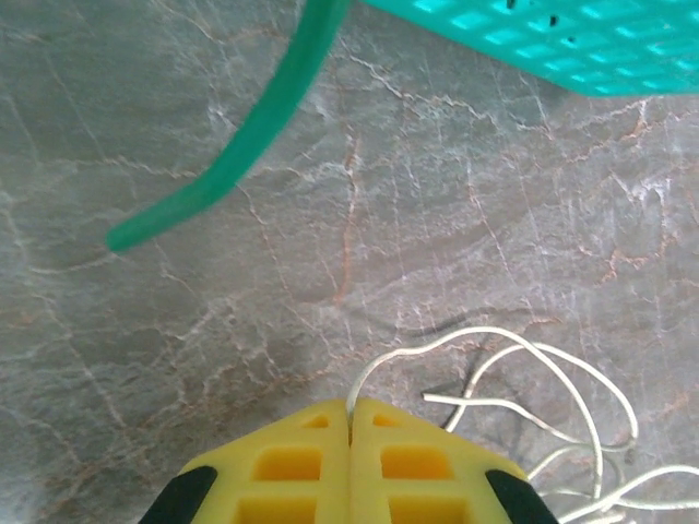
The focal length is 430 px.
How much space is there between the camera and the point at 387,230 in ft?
0.37

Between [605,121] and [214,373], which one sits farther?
[605,121]

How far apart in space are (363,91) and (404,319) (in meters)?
0.06

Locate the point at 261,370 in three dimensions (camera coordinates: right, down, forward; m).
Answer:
(-0.019, 0.025, 0.101)

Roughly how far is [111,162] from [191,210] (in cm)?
1.8

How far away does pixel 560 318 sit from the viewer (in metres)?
0.14

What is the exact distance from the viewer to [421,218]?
0.389ft

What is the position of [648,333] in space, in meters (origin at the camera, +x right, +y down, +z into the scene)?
(0.119, 0.028, 0.166)

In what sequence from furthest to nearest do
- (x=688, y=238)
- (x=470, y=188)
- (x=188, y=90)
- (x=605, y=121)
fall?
(x=688, y=238)
(x=605, y=121)
(x=470, y=188)
(x=188, y=90)

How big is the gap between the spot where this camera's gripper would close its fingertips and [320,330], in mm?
24

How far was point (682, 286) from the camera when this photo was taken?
175 mm

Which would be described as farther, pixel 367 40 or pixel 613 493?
pixel 613 493

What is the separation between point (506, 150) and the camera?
131 millimetres

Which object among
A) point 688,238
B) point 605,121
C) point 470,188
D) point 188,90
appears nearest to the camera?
point 188,90

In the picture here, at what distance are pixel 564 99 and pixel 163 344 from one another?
0.462 feet

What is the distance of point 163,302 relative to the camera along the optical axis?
9.1 cm

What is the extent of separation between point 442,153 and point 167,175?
73mm

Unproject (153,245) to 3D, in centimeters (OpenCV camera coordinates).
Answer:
(-4.0, -0.4, 9.0)

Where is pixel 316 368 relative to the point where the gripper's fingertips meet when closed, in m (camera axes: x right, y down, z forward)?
(-0.008, -0.008, 0.014)

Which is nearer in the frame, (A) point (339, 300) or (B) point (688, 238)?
(A) point (339, 300)

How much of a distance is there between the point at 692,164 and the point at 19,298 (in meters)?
0.23

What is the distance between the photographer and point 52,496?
8.4cm

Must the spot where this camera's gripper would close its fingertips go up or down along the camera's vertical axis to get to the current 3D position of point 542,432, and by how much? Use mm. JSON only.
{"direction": "down", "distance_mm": 22}

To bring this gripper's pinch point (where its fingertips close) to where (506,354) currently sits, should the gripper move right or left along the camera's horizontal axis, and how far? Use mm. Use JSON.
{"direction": "right", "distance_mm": 50}

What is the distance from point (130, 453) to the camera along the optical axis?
0.09 meters

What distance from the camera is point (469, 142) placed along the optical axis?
12.4 cm

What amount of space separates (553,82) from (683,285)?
106 millimetres
